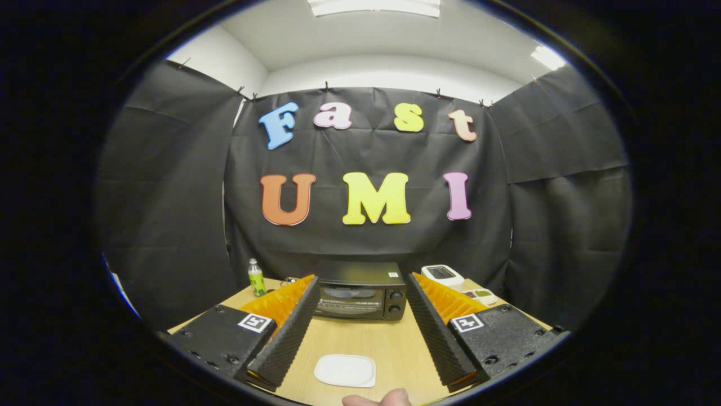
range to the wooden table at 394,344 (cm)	39.3
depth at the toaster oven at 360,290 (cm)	49.8
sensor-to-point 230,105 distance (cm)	80.7
